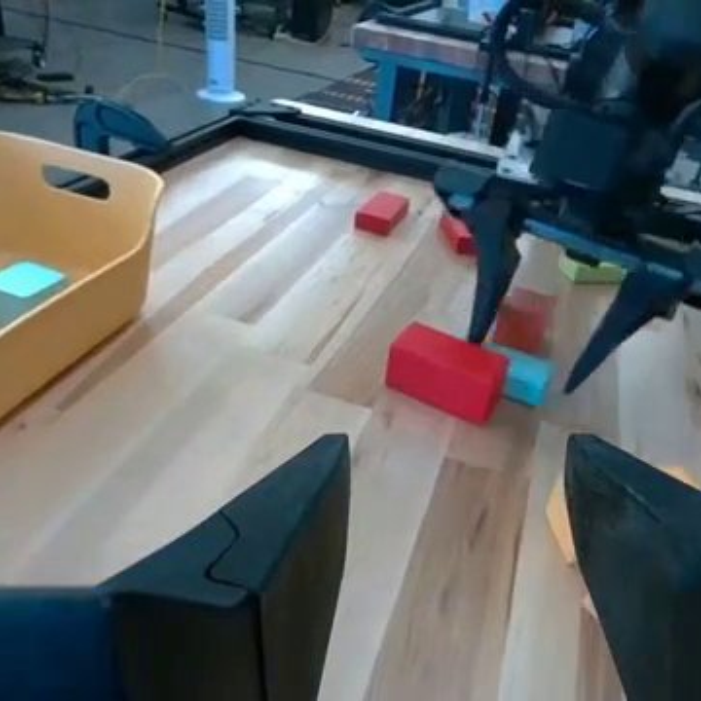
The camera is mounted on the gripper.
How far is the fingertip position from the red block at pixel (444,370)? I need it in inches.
8.7 inches.
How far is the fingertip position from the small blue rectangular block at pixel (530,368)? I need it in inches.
10.2 inches.
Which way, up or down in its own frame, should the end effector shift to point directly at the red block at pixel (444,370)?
Down.
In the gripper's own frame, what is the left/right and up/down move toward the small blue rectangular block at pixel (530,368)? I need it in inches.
Right: 2.3 inches, down: 3.0 inches.
